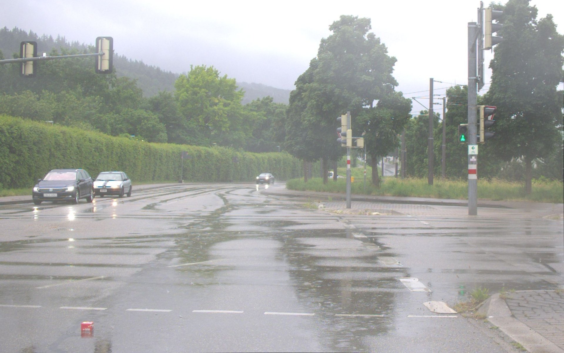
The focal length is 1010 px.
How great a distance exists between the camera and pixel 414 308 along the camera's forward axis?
34.9 ft

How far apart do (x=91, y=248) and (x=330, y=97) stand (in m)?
36.2

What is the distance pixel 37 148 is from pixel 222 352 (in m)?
48.8

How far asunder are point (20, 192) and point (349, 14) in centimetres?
1975

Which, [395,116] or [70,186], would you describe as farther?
[395,116]

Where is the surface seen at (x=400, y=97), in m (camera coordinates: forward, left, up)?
(53.25, -6.37, 3.97)

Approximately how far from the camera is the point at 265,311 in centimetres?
1044

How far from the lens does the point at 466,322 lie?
9564mm

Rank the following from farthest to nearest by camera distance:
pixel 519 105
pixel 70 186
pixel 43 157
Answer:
pixel 43 157 > pixel 519 105 > pixel 70 186

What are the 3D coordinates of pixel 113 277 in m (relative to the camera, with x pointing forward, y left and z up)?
(13.33, 2.21, -1.37)

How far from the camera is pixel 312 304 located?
10.8 m

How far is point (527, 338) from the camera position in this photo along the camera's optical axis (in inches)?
346

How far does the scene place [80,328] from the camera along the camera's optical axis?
919cm

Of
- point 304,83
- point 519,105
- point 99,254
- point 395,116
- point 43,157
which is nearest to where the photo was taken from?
point 99,254

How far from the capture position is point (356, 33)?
52613 millimetres

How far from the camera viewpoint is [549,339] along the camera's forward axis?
8730 mm

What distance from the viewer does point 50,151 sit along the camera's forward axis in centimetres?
5752

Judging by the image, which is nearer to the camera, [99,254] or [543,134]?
[99,254]

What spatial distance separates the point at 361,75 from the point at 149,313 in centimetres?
4355

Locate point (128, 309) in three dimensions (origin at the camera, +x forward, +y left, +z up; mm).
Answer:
(10383, 1566, -1403)

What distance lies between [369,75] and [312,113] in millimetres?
4068

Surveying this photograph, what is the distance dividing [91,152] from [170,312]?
197 feet

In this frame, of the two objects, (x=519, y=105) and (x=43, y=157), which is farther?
(x=43, y=157)
